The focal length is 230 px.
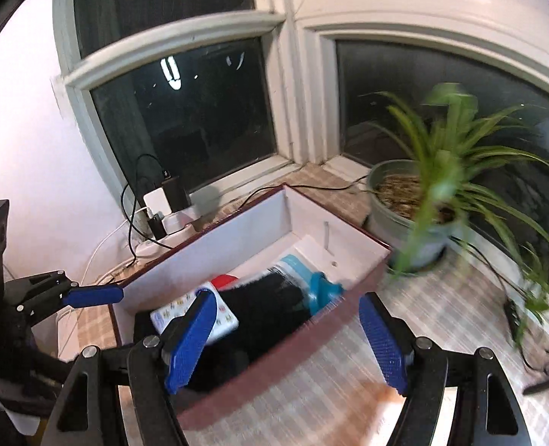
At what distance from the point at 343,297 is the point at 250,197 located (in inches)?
13.69

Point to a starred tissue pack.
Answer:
[221, 312]

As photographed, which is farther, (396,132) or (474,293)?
(396,132)

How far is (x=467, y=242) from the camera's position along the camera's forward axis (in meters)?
0.303

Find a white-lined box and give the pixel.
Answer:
(244, 235)

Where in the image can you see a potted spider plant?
(418, 212)

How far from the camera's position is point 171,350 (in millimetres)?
68

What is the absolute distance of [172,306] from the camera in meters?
0.200

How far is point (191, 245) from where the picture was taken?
11.48 inches

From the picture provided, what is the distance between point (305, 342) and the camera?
20.3 centimetres

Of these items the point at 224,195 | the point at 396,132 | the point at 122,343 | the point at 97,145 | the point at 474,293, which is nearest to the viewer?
the point at 122,343

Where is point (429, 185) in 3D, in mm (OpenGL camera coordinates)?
(197, 51, -251)

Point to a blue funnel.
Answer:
(324, 292)

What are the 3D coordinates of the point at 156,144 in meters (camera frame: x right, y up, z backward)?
(-0.232, 0.154, -0.400)

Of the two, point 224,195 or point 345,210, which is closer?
point 345,210

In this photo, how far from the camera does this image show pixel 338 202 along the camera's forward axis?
0.451 metres

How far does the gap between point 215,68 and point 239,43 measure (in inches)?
2.98

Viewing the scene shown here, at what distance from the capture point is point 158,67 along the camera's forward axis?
318 mm

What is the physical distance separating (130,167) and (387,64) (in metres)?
0.514

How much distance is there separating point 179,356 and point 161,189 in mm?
392

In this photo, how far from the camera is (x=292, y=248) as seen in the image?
35.4cm
